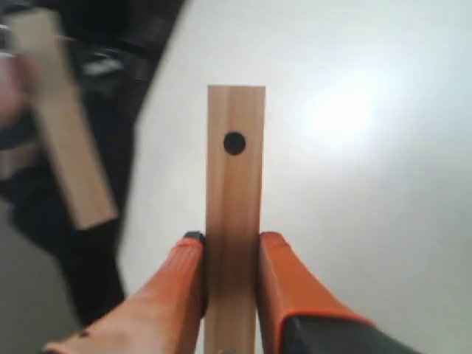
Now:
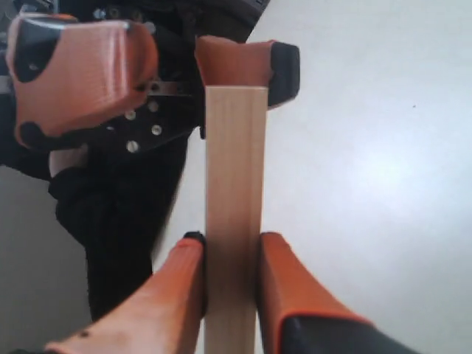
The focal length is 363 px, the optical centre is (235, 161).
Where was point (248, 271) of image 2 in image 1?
on the gripper
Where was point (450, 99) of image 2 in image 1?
[340, 48]
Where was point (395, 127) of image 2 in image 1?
[300, 83]
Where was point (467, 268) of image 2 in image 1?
[367, 210]
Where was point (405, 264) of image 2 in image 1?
[320, 215]
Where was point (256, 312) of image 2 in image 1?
on the gripper
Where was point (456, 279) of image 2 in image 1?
[360, 221]
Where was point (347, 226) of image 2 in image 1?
[272, 188]
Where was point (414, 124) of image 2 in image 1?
[314, 78]
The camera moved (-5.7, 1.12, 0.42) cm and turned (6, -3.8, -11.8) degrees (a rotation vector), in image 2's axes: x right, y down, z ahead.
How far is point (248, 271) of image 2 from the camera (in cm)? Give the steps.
Same point in image 1: it moves with the camera, so can't triangulate
Estimated depth ≈ 9.0 cm
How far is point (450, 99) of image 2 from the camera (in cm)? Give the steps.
Same point in image 1: (340, 48)
Lens distortion: small
Without the rotation = (340, 48) rotated by (-6, 3.8, 11.8) degrees = (381, 112)
Parallax in x = 381 - 450 = -69 px
Pixels from centre = 381 - 235 = 146 px
Depth = (focal length * move right - pixels from centre * move ahead) / parallax = (363 * (-5.7) - 146 * 0.42) / (-69) = (-2069.1 - 61.32) / (-69) = -2130.42 / (-69) = 30.9 cm
